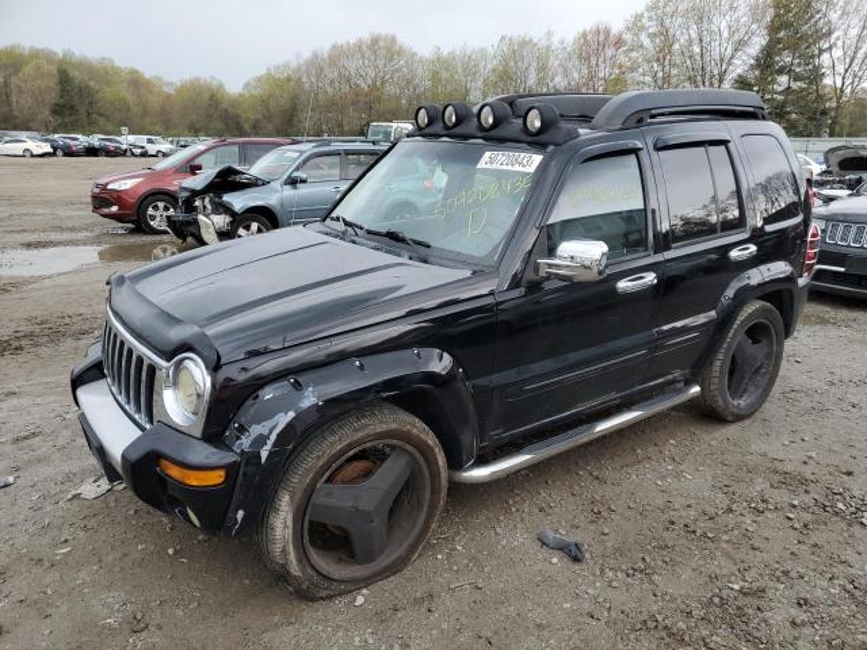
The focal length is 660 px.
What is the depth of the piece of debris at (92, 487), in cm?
347.1
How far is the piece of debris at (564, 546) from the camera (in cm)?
308.2
